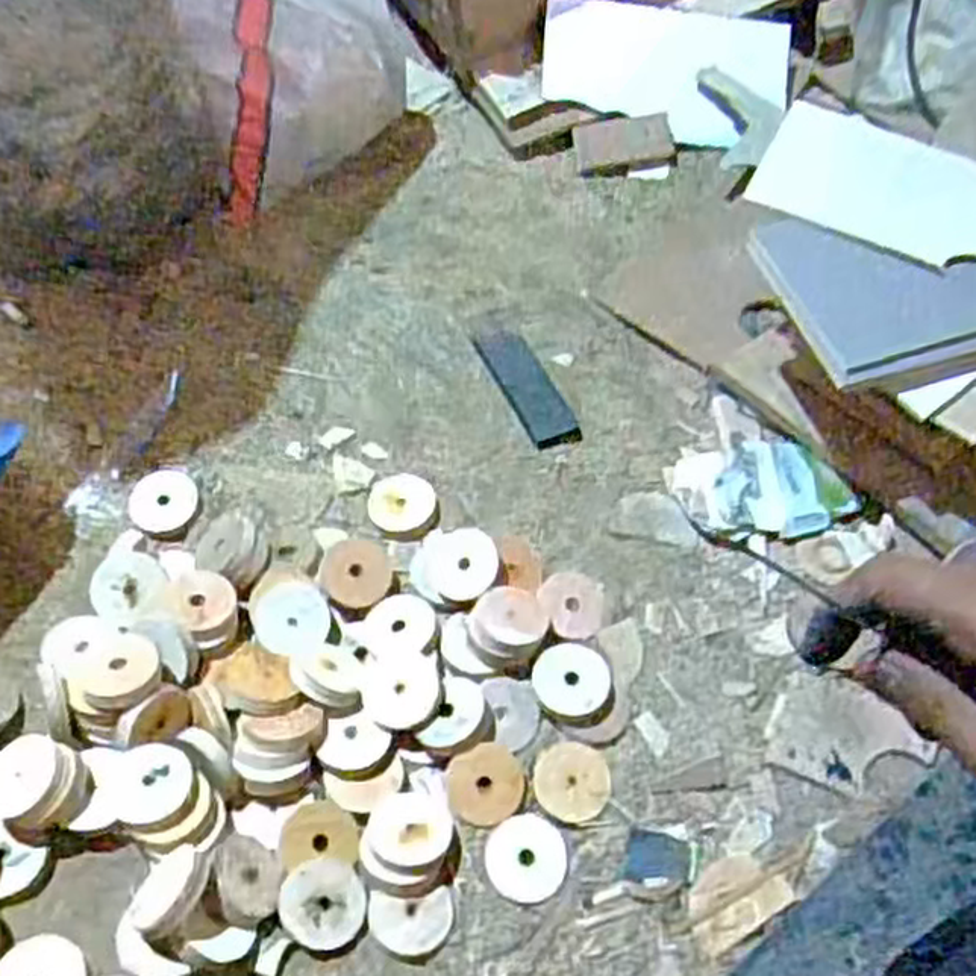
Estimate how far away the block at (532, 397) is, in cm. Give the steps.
Endpoints: (493, 331), (563, 444)
Actual span ≈ 10.9 cm
Span in pixels = √((563 − 493)² + (444 − 331)²) = 133 px
Focal length ≈ 1040 px
Depth = focal length × actual span ÷ span in pixels = 1040 × 10.9 ÷ 133 = 85.2 cm
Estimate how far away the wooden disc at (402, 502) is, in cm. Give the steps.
Endpoints: (366, 506), (439, 506)
Actual span ≈ 5.5 cm
Span in pixels = 439 − 366 = 73 px
Depth = focal length × actual span ÷ span in pixels = 1040 × 5.5 ÷ 73 = 78.4 cm
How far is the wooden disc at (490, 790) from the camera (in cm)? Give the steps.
Endpoints: (486, 742), (486, 828)
Actual span ≈ 5.6 cm
Span in pixels = 828 − 742 = 86 px
Depth = focal length × actual span ÷ span in pixels = 1040 × 5.6 ÷ 86 = 67.7 cm
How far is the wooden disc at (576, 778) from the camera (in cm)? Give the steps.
Endpoints: (570, 740), (570, 825)
Actual span ≈ 5.5 cm
Span in pixels = 825 − 740 = 85 px
Depth = focal length × actual span ÷ span in pixels = 1040 × 5.5 ÷ 85 = 67.3 cm
